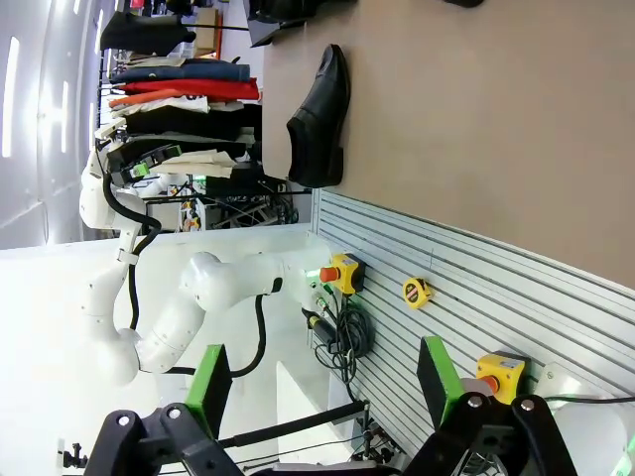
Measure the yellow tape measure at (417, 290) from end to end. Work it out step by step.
True size ≈ 6.1 cm
Edge pixels: (406, 302), (427, 281)
Apparent size = √((427 − 406)² + (302 − 281)²) = 30 px
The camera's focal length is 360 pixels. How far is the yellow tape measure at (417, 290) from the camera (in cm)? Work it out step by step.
Depth = focal length × true size / apparent size = 360 × 6.1 / 30 = 73.2 cm
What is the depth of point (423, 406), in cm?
72.6
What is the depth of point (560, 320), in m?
0.433
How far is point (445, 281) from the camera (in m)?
0.648
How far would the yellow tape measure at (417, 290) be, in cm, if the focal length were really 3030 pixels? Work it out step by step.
Depth = focal length × true size / apparent size = 3030 × 6.1 / 30 = 616.1 cm
